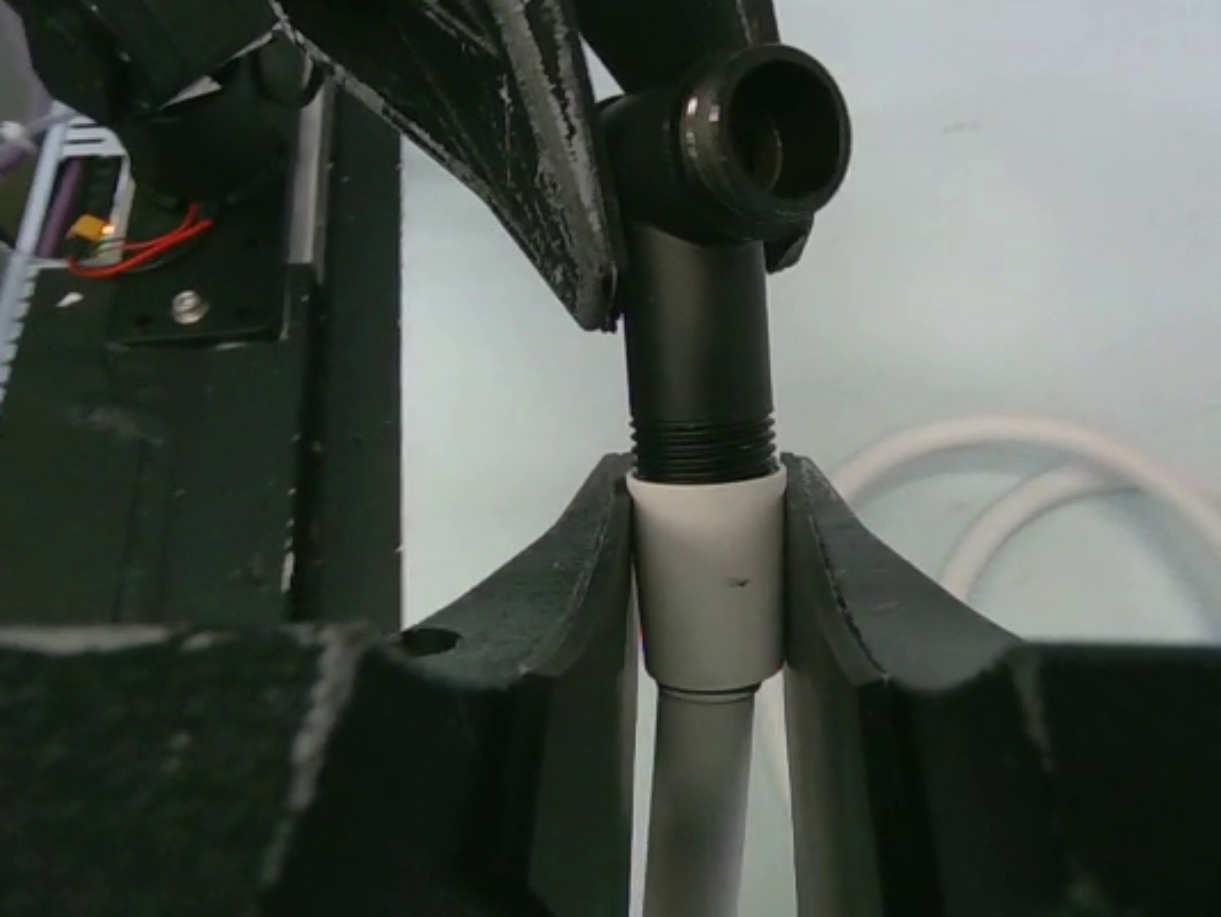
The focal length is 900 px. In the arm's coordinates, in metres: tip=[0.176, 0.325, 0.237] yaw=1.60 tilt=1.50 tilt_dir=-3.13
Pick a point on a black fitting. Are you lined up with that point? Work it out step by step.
Black fitting: pixel (700, 312)
Going straight down, the gripper lands at: (714, 475)
Error right in the image ≈ -0.006 m
Error up in the image ≈ 0.003 m
Image right, in the arm's axes = (cos(yaw), sin(yaw)) = (cos(1.60), sin(1.60)) = (-0.029, 1.000)
Image up, in the arm's axes = (-sin(yaw), cos(yaw)) = (-1.000, -0.029)
Move = error right × image right + error up × image up = -0.006 × (-0.029, 1.000) + 0.003 × (-1.000, -0.029) = (-0.003, -0.006) m
New position = tip + move = (0.176, 0.325) + (-0.003, -0.006) = (0.173, 0.319) m
Length of the move = √((-0.003)² + (-0.006)²) = 0.007 m
Lined up (within 0.02 m)? 0.007 < 0.02, so yes
